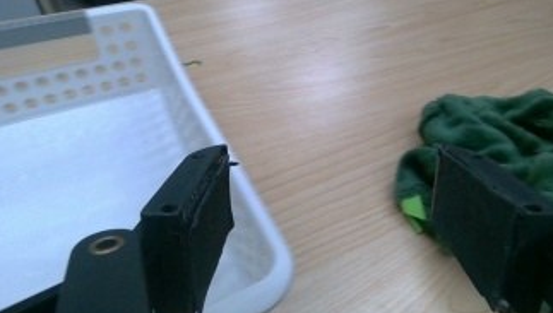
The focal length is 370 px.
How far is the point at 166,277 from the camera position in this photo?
7.4 centimetres

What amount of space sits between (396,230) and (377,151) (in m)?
0.072

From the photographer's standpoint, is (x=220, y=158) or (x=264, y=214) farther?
(x=264, y=214)

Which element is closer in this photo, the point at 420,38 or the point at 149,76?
the point at 149,76

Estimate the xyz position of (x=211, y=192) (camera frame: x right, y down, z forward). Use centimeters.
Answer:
(-1.4, 0.8, 8.5)

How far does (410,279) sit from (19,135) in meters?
0.299

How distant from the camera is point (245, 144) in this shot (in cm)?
29.2

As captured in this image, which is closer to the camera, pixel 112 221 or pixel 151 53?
pixel 112 221

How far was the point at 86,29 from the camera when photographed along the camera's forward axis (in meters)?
0.284

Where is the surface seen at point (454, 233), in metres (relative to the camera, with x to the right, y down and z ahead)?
(0.044, 0.019, 0.089)

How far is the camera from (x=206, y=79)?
1.153 feet

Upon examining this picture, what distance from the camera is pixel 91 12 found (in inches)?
11.07

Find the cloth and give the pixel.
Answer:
(548, 151)

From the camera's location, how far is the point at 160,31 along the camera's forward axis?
262mm

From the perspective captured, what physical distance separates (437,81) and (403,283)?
220mm

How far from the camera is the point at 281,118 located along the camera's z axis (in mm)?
313

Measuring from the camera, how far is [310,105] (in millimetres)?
326
